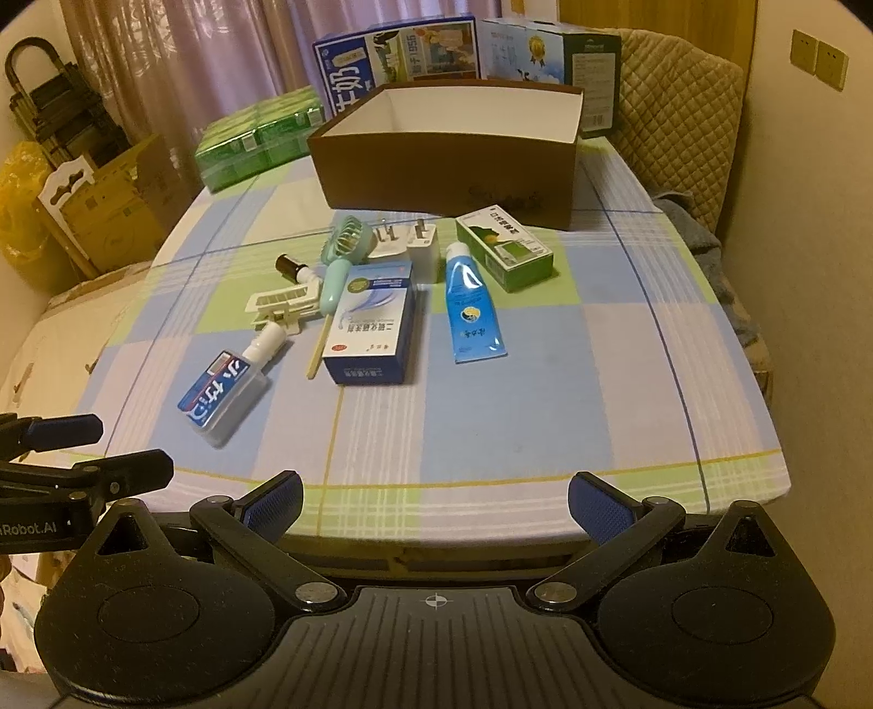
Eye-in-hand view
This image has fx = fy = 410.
Input: If you measured straight from the green carton seen at 262,136 to the brown box seen at 453,149 with a ruler, what would you get?
Output: 44.0cm
Input: Looking at the picture, what's the actual width of the blue tube seen at 477,338?
Output: 4.2cm
Input: Is it the blue tube seen at 477,338 or the green carton seen at 262,136 that's farther from the camera?
Output: the green carton
